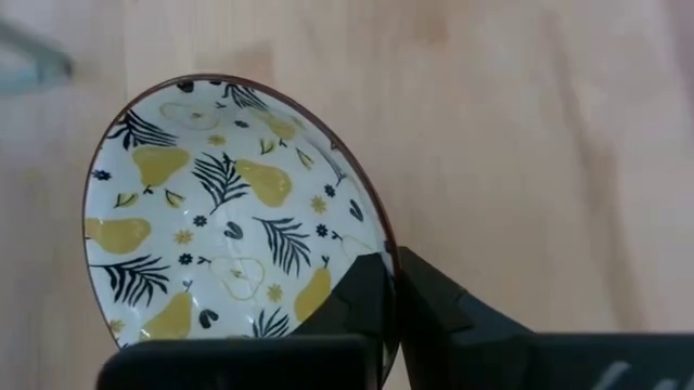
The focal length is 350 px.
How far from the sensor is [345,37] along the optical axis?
184 mm

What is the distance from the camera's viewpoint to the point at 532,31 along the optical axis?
0.166 metres

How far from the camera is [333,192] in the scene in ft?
0.382

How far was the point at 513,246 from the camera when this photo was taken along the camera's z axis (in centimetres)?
15.7

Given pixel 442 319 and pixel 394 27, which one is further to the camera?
pixel 394 27

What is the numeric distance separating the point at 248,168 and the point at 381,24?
110mm

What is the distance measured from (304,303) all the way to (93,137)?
6.99 inches

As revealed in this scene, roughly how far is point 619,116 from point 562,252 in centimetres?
6.6

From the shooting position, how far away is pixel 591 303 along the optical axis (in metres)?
0.149

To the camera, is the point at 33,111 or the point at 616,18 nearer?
the point at 616,18

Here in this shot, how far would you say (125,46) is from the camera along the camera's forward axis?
0.211m

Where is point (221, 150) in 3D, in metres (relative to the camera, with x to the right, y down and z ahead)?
(-0.046, -0.018, 0.126)

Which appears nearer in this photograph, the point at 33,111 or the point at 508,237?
the point at 508,237

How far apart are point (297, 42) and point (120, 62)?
0.369ft

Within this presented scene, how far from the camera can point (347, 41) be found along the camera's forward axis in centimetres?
18.4

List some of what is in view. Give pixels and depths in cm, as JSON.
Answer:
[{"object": "mini bowl", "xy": [233, 211], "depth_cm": 13.3}]

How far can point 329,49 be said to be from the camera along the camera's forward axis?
0.186 metres

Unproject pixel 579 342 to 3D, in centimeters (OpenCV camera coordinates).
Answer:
(2.3, 1.4, 3.5)
